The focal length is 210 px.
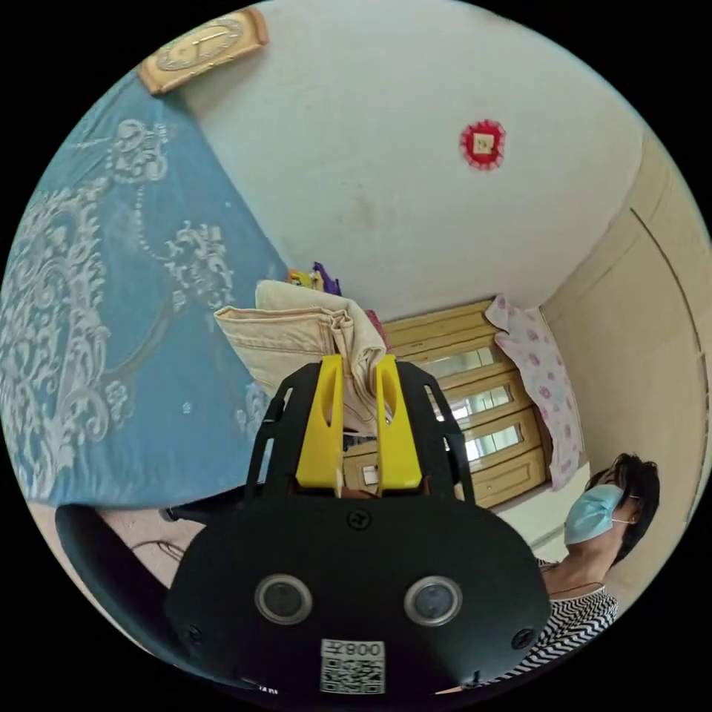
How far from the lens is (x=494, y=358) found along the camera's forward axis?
2246mm

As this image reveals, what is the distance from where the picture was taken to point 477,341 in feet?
7.532

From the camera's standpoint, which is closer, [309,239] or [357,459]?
[309,239]

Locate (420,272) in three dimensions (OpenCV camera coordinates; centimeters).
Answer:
(54.9, -82.0, 175.1)

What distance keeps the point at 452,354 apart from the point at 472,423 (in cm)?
83.4

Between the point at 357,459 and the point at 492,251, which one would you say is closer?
the point at 492,251

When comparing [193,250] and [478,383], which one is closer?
[193,250]

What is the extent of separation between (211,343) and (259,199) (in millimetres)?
893

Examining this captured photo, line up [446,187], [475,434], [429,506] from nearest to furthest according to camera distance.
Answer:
1. [429,506]
2. [446,187]
3. [475,434]

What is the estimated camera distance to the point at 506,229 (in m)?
1.280

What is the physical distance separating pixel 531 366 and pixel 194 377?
3.061 m

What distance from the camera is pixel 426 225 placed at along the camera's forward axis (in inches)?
49.69

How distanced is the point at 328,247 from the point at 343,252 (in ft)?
0.403

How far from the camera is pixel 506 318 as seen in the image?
2.250 m

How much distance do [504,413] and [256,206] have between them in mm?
2959

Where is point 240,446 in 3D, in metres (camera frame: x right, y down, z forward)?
(-0.395, 0.277, 0.598)

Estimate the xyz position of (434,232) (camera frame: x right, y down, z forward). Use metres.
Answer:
(0.560, -0.969, 1.322)

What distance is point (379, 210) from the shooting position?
111.0 centimetres

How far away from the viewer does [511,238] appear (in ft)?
4.497

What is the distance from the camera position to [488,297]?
90.34 inches

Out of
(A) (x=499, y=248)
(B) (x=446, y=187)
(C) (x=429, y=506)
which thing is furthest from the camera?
(A) (x=499, y=248)

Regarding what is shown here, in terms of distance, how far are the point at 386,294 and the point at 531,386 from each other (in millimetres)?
2023

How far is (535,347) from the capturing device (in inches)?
86.29
